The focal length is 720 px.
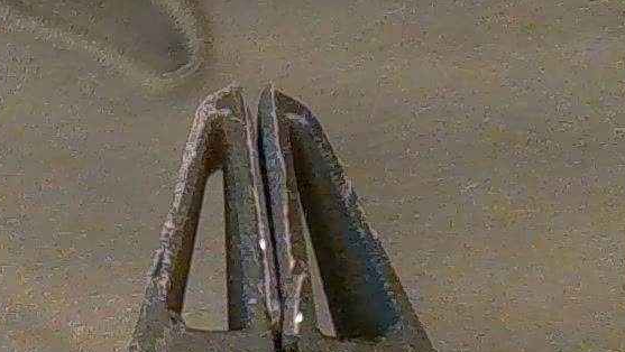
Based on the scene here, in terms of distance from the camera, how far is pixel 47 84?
0.556ft

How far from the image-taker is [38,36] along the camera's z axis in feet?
0.550

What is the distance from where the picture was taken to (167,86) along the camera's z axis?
17.5 cm

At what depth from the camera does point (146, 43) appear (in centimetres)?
17.3

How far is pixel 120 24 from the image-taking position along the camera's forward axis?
0.171 m
